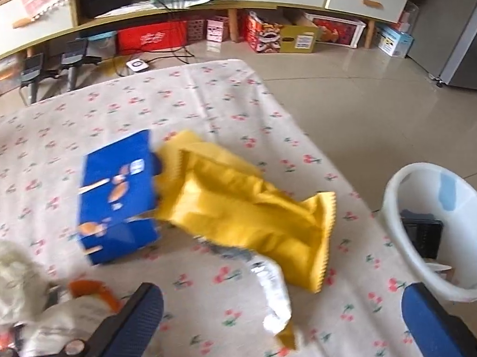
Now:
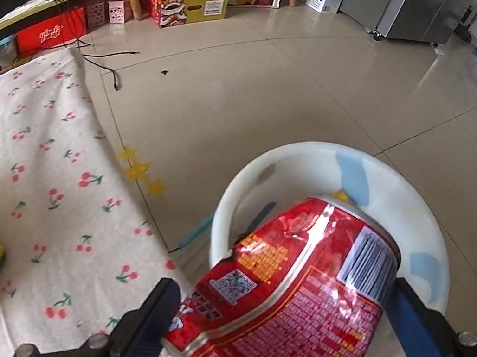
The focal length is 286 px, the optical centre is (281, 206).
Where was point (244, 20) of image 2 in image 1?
[327, 56]
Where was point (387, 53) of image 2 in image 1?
[446, 99]
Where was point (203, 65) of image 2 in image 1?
[300, 94]
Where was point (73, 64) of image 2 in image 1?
[257, 76]
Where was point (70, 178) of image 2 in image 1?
[296, 155]
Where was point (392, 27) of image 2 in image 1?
[454, 74]
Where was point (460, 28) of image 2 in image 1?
out of view
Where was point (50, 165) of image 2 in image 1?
[276, 144]
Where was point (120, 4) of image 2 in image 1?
[219, 24]
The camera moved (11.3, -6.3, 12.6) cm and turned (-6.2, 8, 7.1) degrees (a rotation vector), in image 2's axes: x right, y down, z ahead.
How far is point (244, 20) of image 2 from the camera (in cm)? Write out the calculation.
Same point in image 1: (327, 56)
Lens distortion: too large to triangulate
Depth by eye ≈ 97.7 cm
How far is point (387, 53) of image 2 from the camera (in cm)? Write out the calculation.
Same point in image 1: (446, 99)
Lens distortion: too large to triangulate
Depth by eye ≈ 116.6 cm
